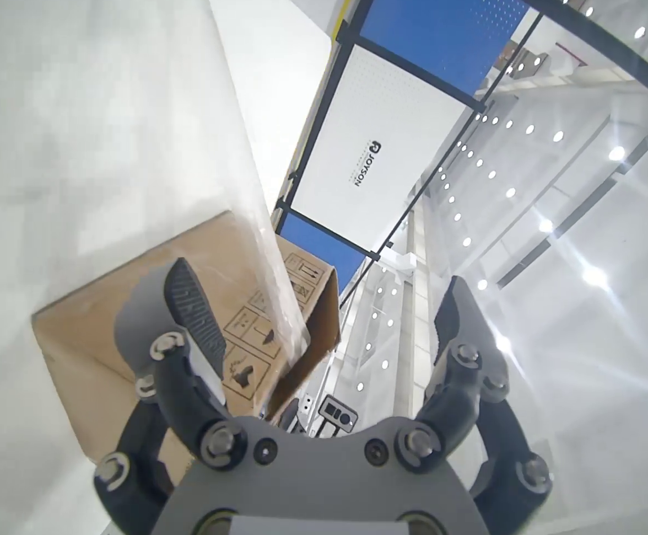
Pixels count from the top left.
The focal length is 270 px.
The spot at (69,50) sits 10.9 cm from the camera.
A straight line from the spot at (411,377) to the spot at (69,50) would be 797.6 cm long.
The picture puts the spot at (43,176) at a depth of 12.9 cm.
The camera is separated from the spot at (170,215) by 24.5 cm.
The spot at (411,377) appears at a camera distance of 704.5 cm.
